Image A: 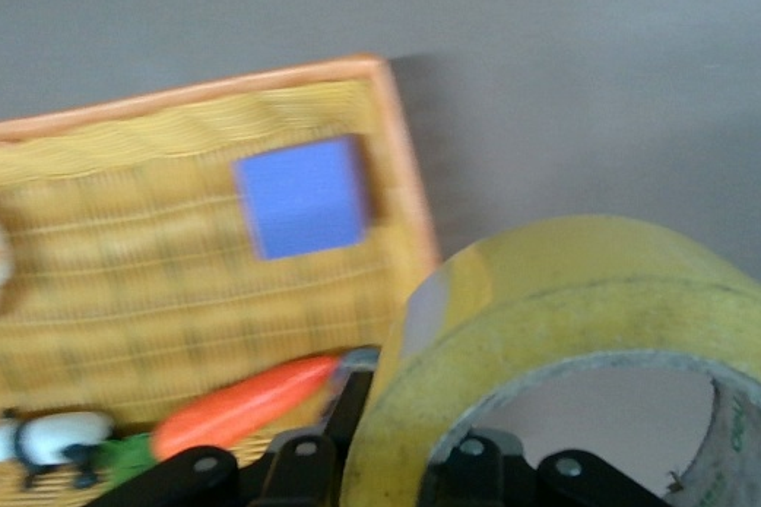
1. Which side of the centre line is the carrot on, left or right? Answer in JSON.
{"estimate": "left"}
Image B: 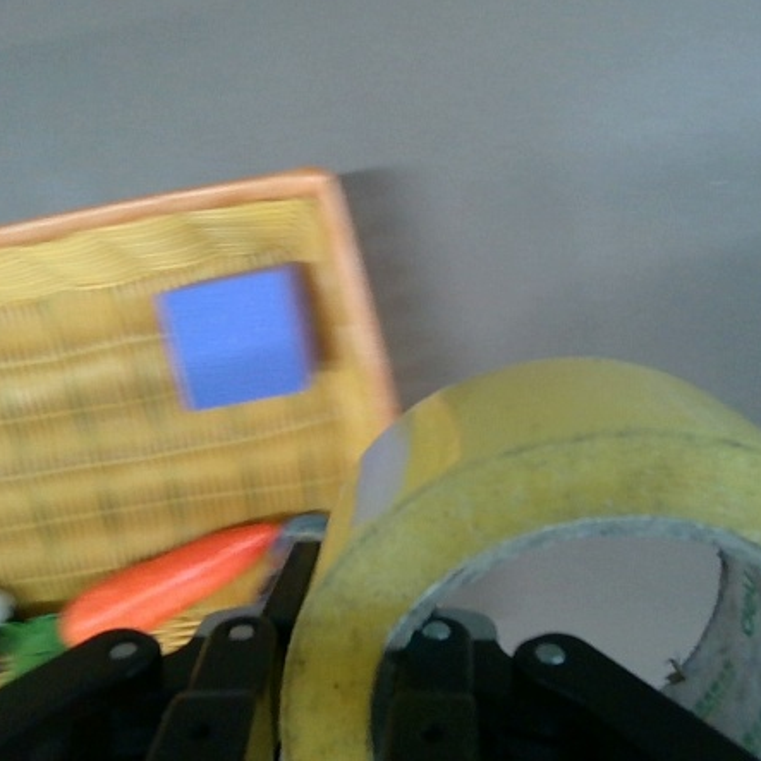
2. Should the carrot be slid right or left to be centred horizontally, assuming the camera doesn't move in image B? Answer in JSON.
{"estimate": "right"}
